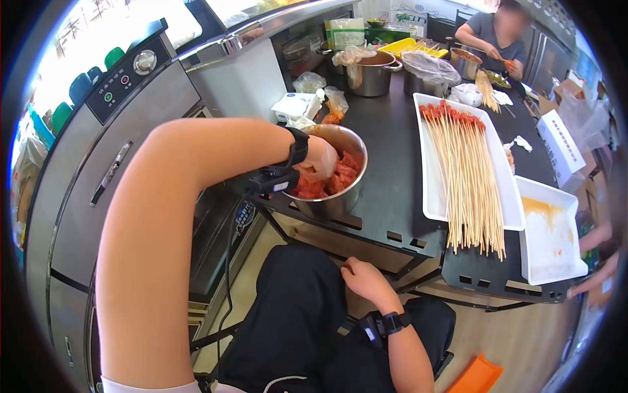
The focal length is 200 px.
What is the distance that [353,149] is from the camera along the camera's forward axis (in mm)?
360

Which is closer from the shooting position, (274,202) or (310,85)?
(274,202)

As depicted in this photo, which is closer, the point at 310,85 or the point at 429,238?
the point at 429,238

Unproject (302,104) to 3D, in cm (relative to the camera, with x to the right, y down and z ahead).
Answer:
(-4.3, -25.0, 50.3)

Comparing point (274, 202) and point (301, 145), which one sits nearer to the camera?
point (301, 145)

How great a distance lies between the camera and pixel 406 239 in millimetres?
337

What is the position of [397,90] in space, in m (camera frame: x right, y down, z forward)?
(0.257, -0.347, 0.553)

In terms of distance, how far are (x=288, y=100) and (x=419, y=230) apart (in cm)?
46.9

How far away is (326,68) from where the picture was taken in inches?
27.47

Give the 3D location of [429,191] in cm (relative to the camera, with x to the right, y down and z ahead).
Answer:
(23.0, -1.1, 37.3)

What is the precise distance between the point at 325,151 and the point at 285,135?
0.079 metres

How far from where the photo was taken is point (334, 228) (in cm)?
37.7

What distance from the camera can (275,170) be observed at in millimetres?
258

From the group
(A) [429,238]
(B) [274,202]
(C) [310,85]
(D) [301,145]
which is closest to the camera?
(D) [301,145]

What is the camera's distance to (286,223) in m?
0.878

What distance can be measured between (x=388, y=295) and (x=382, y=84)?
582 mm

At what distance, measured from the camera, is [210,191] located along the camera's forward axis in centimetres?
98.2

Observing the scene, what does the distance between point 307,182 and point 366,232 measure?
5.48 inches

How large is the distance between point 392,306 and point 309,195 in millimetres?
231

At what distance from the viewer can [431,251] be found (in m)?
0.317

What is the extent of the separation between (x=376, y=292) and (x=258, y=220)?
62.8cm

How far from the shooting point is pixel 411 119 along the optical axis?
1.743 feet

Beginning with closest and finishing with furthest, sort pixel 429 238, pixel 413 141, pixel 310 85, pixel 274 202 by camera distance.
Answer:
pixel 429 238
pixel 274 202
pixel 413 141
pixel 310 85
